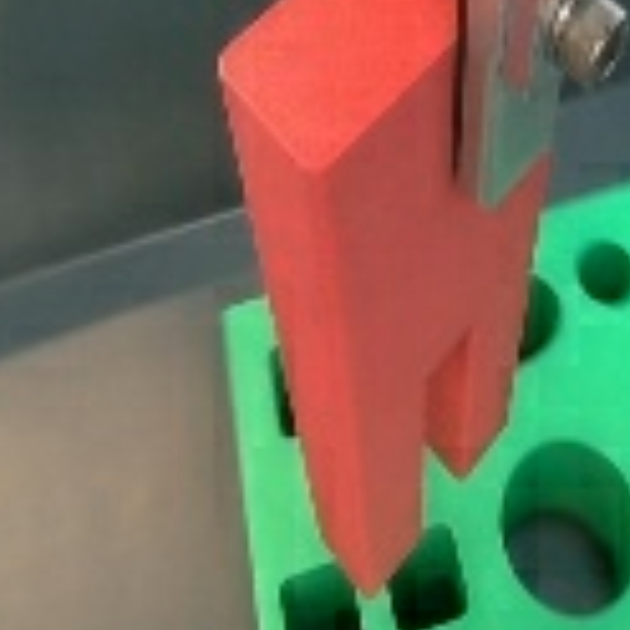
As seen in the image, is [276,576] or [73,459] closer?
[276,576]

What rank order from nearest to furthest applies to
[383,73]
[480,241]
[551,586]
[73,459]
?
[383,73] → [480,241] → [551,586] → [73,459]

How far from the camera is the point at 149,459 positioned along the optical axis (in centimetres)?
38.2

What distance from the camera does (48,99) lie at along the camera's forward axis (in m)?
0.392

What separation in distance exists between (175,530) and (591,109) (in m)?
0.284

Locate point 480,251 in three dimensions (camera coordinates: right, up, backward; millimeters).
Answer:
(37, 11, -172)

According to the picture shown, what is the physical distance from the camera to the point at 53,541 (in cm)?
37.2

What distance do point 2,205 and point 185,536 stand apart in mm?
160

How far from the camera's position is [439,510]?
0.303m

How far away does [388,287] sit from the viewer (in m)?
0.152

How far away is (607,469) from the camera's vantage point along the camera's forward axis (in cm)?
30.5

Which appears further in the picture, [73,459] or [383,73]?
[73,459]

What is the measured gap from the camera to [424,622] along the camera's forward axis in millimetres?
333

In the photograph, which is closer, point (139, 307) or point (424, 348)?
point (424, 348)

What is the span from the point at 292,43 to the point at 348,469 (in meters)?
0.086

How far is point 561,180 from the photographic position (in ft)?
1.385

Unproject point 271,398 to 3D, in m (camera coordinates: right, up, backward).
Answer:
(-0.017, -0.025, -0.332)

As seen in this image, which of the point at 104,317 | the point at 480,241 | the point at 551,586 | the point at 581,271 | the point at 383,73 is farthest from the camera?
the point at 104,317

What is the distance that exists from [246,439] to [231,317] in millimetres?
45

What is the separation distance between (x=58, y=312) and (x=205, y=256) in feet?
0.253

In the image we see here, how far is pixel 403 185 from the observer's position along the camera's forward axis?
0.136 metres

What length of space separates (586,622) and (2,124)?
12.24 inches

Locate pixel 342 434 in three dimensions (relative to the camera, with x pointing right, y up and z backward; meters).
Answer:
(0.007, -0.019, -0.176)
